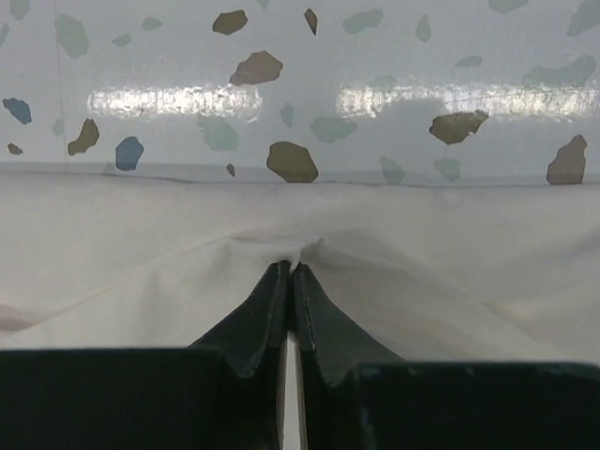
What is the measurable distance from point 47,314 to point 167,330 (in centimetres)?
6.1

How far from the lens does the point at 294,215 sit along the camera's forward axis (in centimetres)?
16.7

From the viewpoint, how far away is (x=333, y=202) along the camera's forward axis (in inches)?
6.48

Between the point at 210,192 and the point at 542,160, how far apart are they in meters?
0.120

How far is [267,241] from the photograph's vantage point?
17.0 centimetres

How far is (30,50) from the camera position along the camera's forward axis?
18.9 centimetres

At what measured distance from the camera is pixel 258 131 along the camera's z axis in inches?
6.90

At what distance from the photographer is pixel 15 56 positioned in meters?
0.191

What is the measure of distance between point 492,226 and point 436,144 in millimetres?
35

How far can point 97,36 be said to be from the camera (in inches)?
7.14

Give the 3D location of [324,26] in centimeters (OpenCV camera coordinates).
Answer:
(0.9, -7.2, 16.3)

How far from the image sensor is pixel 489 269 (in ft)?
0.526

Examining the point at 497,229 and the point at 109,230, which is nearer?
the point at 497,229

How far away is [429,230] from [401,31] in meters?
0.071

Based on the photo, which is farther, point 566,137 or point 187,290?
point 187,290

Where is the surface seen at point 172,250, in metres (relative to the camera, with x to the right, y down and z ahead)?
(-0.050, 0.010, 0.176)

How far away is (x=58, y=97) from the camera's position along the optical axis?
19.0 cm

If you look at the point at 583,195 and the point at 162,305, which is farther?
the point at 162,305

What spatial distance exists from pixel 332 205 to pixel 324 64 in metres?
0.052

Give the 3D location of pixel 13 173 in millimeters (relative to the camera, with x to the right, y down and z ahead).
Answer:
(-126, -23, 194)

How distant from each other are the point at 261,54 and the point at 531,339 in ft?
0.475
